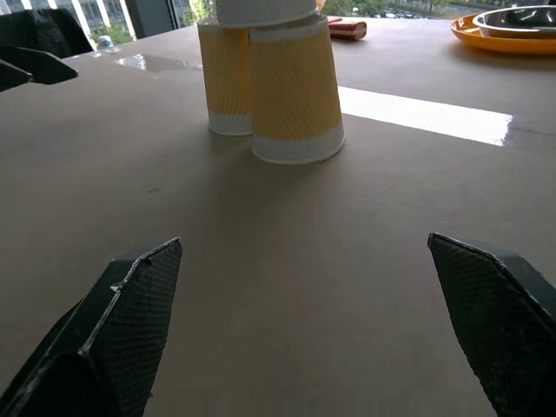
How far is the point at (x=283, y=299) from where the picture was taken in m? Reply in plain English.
Approximately 0.160 m.
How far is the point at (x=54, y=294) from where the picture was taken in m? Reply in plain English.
Approximately 0.182 m.
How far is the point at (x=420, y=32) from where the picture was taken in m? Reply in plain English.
Approximately 0.555 m.
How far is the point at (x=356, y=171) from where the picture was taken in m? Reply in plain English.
Approximately 0.245 m.
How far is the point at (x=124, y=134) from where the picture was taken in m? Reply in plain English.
Approximately 0.355 m.
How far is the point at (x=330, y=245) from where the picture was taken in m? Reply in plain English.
Approximately 0.186 m.
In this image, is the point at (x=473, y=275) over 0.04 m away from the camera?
yep
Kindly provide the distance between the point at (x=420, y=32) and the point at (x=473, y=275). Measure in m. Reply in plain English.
approx 0.594 m
